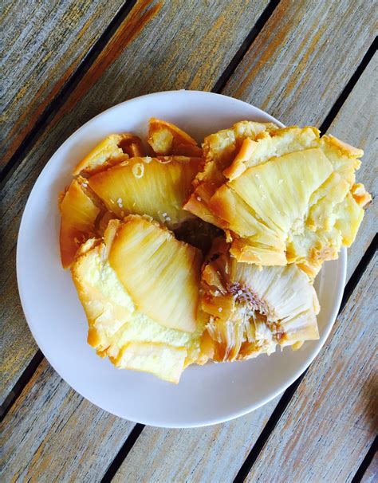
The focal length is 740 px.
What distance is there between the fried food piece @ <254, 306> and the white ceramic plate @ <69, 316>?
=> around 0.121m
how far away is the white ceramic plate @ <69, 316> from the camera in this shot
=> around 0.466m
Depth reading at the stack of fried pieces @ <207, 241>?
=> around 0.446m
Report the point-to-point distance between the stack of fried pieces @ <207, 241> and the spot at pixel <324, 99>.
=> around 0.143m
Give me the depth of the fried breadfruit slice @ <292, 198>.
=> around 0.401m
Estimate how far the spot at pixel <140, 55> lies from the fried breadfruit slice @ <292, 198> in the physical scene.
=> around 0.165m
